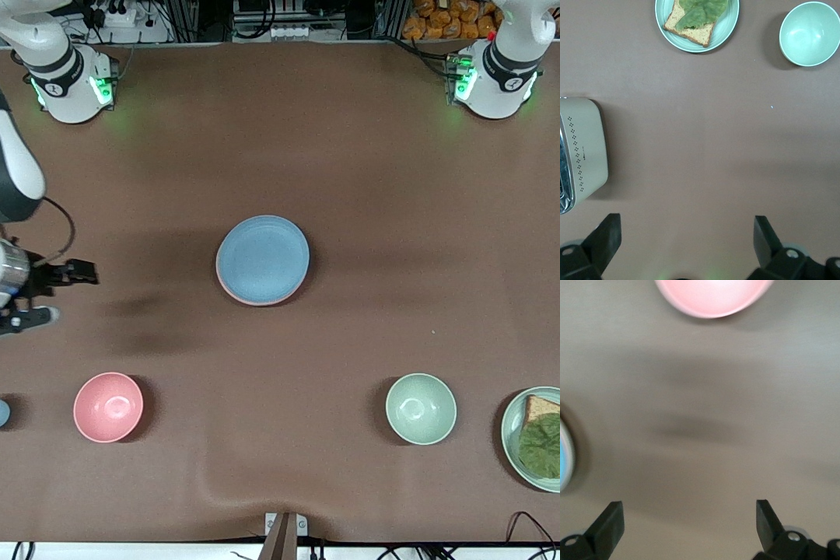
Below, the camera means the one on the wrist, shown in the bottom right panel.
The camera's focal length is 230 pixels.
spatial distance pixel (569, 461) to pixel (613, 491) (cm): 9
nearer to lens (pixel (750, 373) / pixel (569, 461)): pixel (750, 373)
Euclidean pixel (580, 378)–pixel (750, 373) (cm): 27
